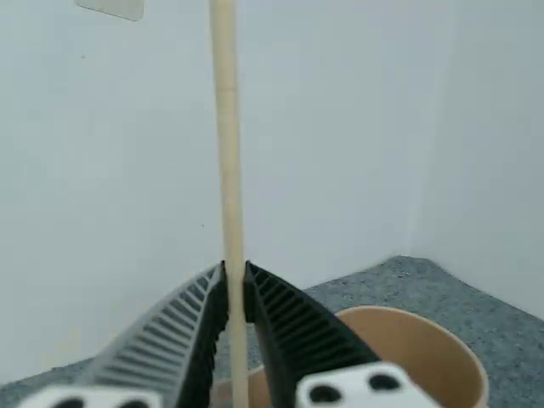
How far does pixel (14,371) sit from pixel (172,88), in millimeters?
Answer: approximately 329 millimetres
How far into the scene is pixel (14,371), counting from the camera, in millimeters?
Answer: approximately 390 millimetres
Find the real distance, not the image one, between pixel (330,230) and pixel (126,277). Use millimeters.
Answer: approximately 306 millimetres
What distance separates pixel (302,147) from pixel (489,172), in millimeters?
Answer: approximately 329 millimetres
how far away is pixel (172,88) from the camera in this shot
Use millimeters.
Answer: approximately 394 millimetres
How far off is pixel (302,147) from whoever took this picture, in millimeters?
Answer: approximately 518 millimetres
